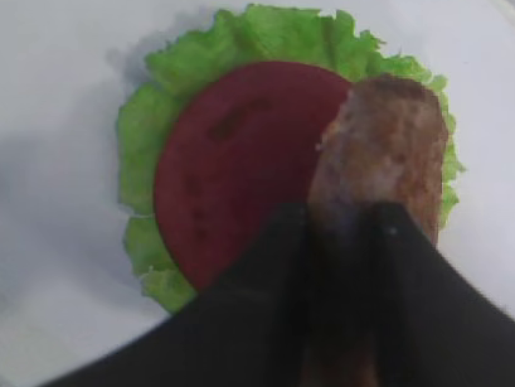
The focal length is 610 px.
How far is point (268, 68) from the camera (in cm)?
19.7
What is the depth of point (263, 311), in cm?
7.8
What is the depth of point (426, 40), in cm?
24.4
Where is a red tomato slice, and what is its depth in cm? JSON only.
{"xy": [241, 160], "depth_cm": 19.6}
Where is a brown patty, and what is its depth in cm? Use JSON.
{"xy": [370, 182], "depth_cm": 11.6}
